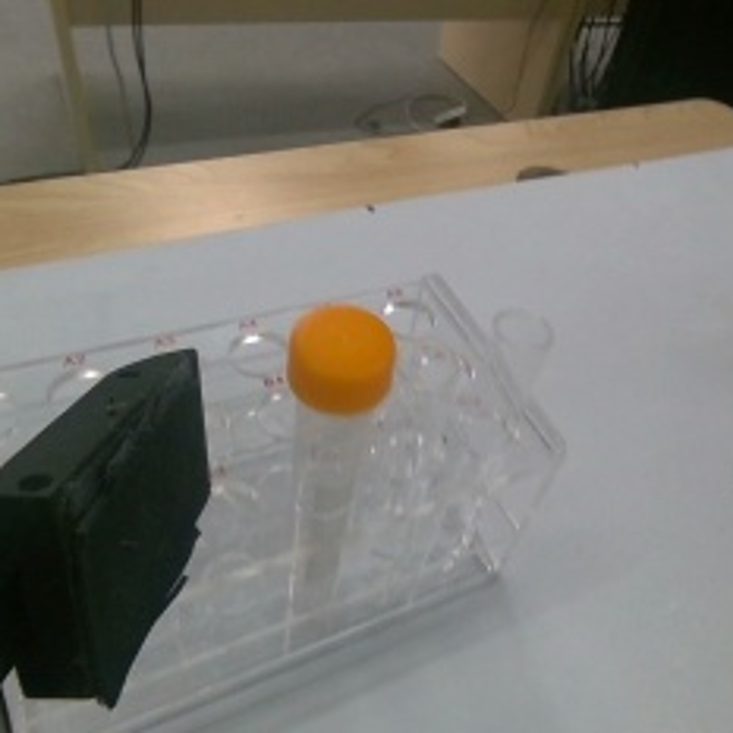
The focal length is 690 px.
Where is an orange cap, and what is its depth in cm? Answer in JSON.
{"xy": [344, 344], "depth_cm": 13.1}
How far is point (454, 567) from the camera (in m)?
0.226
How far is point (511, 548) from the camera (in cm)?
22.5
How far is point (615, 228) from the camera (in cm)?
40.2
